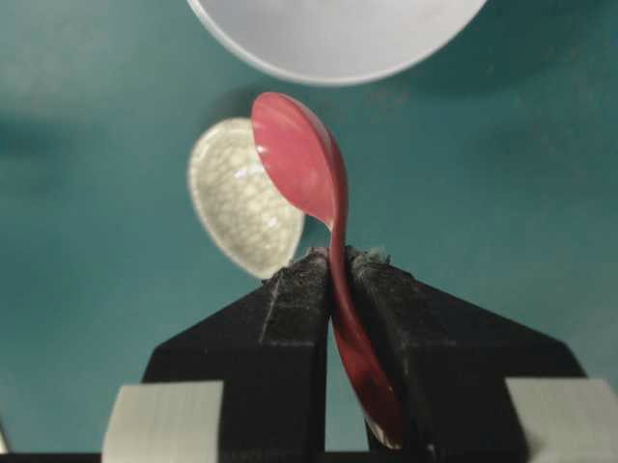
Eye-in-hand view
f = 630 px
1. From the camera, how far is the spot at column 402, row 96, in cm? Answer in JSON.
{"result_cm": 33.3}
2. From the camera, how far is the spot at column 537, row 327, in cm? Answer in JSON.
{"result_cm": 34.0}
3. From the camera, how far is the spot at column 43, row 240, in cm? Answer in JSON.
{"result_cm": 40.1}
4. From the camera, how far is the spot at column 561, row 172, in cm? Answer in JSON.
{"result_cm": 32.1}
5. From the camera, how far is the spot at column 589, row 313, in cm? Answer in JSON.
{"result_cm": 33.2}
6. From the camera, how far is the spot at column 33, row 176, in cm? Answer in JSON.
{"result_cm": 39.3}
